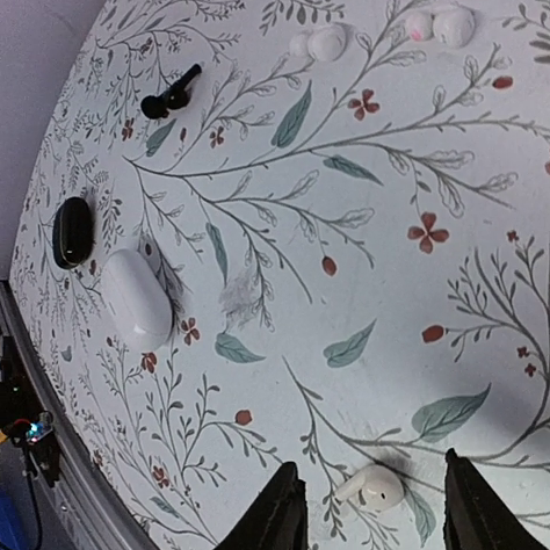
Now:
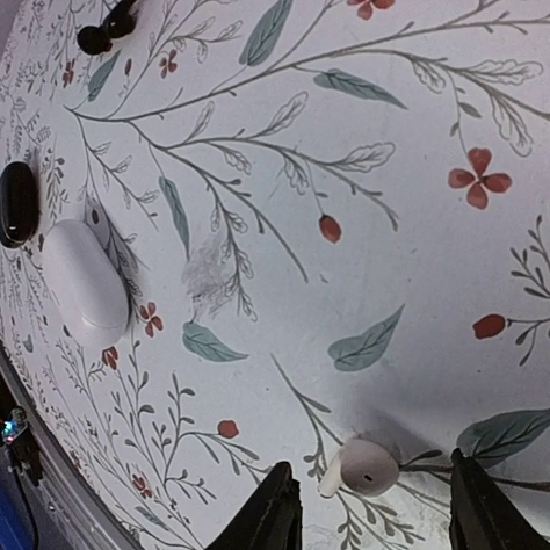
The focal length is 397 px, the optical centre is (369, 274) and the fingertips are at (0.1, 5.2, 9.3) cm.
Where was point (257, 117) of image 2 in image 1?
[282, 185]
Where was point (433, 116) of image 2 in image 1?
[399, 190]
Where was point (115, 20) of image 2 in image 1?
[174, 95]
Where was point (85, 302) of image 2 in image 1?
[140, 312]
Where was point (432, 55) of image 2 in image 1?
[401, 147]
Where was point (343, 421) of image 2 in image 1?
[331, 406]
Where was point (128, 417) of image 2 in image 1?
[158, 413]
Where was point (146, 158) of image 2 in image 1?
[196, 208]
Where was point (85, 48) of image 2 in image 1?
[146, 113]
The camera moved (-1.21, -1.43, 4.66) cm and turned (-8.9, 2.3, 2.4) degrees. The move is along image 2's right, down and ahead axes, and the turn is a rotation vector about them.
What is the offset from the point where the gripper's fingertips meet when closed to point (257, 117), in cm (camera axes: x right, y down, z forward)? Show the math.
In image 1: (282, 185)
Lens distortion: too large to triangulate
Depth ~ 11.4 cm
Right of the camera ~ -3.5 cm
Down from the camera ~ -4.9 cm
Offset = (right, down, depth) - fingertips = (-3.5, -4.9, 11.4) - (0.1, 5.2, 9.3) = (-3.6, -10.1, 2.1) cm
Is that point where the fingertips would close? no
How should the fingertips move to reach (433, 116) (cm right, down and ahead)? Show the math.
In image 1: (399, 190)
Lens distortion: large, but it mostly cancels out here
Without the rotation = (399, 190) rotated by (8.9, -2.3, -2.4) degrees = (379, 122)
Disparity in x = 379 - 433 = -54 px
Pixels from centre = 379 - 369 = 10 px
Depth = (focal length * move right - pixels from centre * move ahead) / disparity = (397 * (-1.21) - 10 * 4.66) / (-54) = (-480.37 - 46.6) / (-54) = -526.97 / (-54) = 9.8 cm
Right of the camera ~ 1.7 cm
Down from the camera ~ -4.2 cm
Offset = (right, down, depth) - fingertips = (1.7, -4.2, 9.8) - (0.1, 5.2, 9.3) = (1.6, -9.4, 0.5) cm
Is that point where the fingertips would close? no
